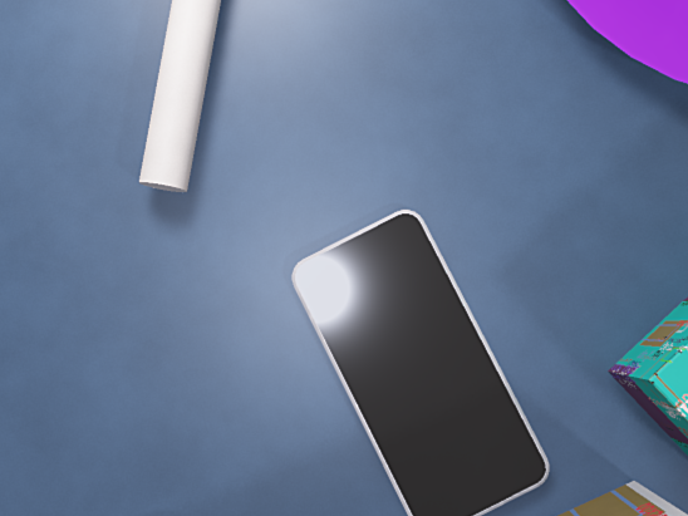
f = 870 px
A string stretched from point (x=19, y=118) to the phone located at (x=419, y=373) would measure 25.4 cm.
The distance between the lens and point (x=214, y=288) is 45.8 cm.
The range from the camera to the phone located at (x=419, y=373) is 44.1 cm.
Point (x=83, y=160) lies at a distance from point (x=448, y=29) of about 20.7 cm.
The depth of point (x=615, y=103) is 45.4 cm.
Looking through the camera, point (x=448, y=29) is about 46.2 cm away.
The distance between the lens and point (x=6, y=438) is 45.8 cm.
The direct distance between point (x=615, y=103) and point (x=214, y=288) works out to 23.1 cm.
